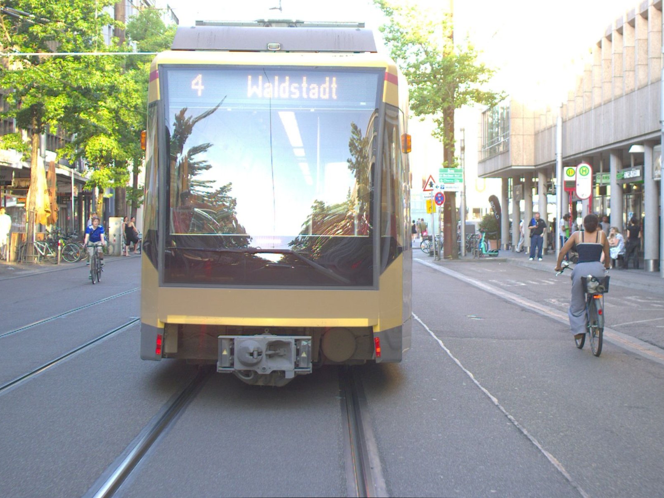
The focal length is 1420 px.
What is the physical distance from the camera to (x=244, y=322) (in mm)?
11269

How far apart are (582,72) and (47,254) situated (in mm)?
20974

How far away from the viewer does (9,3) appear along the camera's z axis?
3826cm

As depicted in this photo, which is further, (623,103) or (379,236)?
(623,103)

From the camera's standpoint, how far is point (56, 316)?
22.9 meters

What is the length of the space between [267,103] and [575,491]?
4993 millimetres

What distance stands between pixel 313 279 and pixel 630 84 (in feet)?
115

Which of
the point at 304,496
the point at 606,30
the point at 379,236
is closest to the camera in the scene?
the point at 304,496

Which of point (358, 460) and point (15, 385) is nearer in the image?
point (358, 460)

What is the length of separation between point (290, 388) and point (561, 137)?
4817 centimetres

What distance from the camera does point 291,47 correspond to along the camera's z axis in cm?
1240

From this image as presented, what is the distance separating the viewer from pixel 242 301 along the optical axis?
1125 cm

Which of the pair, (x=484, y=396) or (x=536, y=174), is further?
(x=536, y=174)

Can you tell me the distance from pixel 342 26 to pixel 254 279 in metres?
3.52

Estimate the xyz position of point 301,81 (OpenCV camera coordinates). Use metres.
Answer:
(-0.26, -1.41, 12.01)

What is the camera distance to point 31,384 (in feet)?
44.0

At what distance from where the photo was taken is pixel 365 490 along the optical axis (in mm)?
8186

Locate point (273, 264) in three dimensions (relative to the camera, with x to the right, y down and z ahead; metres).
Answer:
(-0.48, 0.12, 11.49)

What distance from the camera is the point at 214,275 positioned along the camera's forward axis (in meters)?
11.5

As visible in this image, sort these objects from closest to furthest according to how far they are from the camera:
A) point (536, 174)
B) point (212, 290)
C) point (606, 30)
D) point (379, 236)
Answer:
point (212, 290) → point (379, 236) → point (606, 30) → point (536, 174)

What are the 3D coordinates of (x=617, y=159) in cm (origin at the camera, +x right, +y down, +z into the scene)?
(1117, -348, 5565)

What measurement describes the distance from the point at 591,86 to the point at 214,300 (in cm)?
4197

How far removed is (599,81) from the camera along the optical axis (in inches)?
1963
